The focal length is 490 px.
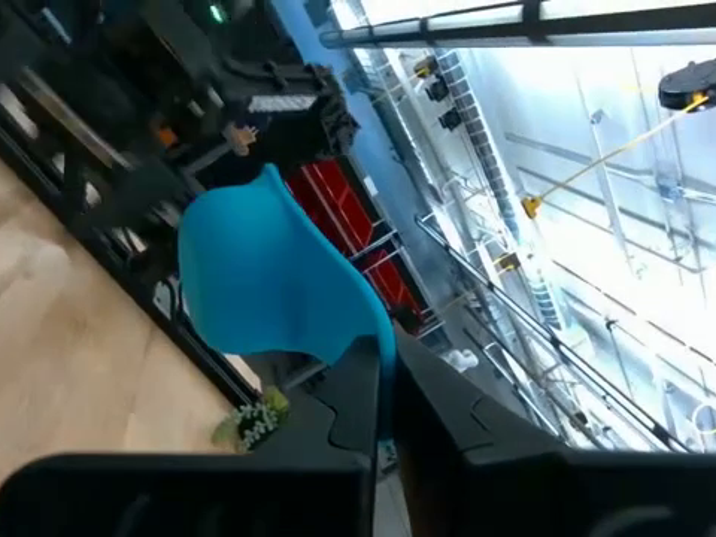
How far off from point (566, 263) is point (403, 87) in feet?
7.771

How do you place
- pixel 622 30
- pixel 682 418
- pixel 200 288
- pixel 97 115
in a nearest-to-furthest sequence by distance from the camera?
1. pixel 200 288
2. pixel 97 115
3. pixel 622 30
4. pixel 682 418

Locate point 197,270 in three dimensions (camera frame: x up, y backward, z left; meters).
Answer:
(-0.001, -0.148, 0.050)

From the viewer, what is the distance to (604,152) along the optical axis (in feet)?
11.594

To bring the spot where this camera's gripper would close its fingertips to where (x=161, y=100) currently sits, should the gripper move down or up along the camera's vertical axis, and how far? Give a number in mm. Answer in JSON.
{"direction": "up", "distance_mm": 123}

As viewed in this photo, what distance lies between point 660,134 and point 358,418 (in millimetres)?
3570

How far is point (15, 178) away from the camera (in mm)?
585

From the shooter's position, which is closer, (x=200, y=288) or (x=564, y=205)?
(x=200, y=288)

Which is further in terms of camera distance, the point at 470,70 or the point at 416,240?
the point at 416,240

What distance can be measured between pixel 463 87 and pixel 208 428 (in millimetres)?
4372

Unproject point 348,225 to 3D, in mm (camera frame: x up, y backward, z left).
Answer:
(411, -4696, 104)

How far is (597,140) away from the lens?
3.520 m

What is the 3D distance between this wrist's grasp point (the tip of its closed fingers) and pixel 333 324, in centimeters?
2.2

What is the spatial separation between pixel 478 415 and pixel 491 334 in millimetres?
5655

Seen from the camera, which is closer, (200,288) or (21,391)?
(200,288)

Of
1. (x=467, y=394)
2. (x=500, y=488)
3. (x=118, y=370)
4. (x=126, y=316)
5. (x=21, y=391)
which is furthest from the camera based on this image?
(x=126, y=316)

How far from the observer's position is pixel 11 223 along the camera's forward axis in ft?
1.727

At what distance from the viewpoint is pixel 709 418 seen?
13.176 ft

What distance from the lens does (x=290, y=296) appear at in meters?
0.142

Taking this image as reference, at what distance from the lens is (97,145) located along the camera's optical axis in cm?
27.8

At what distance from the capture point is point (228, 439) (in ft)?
2.389

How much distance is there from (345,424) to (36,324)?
0.524 meters

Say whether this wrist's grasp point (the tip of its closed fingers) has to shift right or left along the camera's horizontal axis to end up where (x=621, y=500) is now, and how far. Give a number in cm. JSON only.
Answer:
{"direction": "right", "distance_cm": 1.6}

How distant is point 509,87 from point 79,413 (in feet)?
14.205

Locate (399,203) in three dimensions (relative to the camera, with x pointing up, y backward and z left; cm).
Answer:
(67.1, -505.3, -41.3)

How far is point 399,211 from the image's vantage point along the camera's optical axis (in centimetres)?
505.0

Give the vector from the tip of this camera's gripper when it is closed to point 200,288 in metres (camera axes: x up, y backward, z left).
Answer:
(0.013, -0.040, 0.053)
